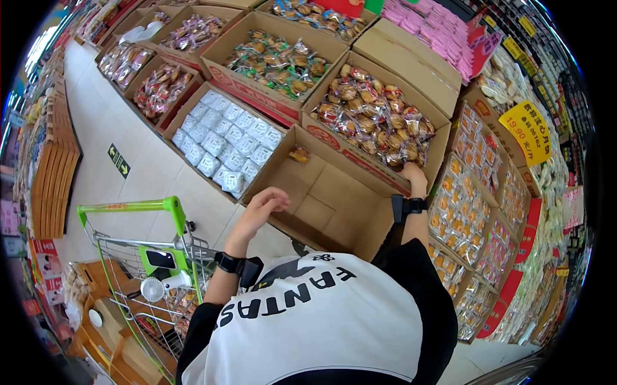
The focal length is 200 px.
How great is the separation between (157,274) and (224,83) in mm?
743

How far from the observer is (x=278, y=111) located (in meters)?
0.575

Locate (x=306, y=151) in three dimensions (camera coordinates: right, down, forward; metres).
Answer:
(0.027, -0.108, 0.674)

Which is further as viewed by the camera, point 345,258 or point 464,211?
point 464,211

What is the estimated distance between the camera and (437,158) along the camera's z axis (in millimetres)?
469

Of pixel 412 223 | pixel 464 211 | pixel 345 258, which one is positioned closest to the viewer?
pixel 345 258

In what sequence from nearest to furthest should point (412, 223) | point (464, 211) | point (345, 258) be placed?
point (345, 258)
point (412, 223)
point (464, 211)

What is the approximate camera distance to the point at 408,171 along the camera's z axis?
43.1cm

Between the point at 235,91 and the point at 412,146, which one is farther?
the point at 235,91

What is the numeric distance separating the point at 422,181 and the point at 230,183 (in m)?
0.523

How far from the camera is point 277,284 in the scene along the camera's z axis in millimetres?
276

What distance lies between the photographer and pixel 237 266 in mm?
358

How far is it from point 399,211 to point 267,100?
1.539 feet

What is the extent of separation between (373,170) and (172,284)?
752mm

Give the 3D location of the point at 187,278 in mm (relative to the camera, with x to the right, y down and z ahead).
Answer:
(-397, 341, 562)

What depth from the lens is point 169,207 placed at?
0.366 metres

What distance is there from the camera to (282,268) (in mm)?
357

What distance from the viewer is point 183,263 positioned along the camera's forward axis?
0.585m

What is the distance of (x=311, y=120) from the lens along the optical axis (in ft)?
1.525

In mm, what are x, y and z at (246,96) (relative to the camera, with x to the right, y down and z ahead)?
(-174, -290, 600)

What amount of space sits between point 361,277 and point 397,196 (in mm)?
256

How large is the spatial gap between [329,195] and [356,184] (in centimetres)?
10.6

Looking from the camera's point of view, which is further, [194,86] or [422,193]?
[194,86]
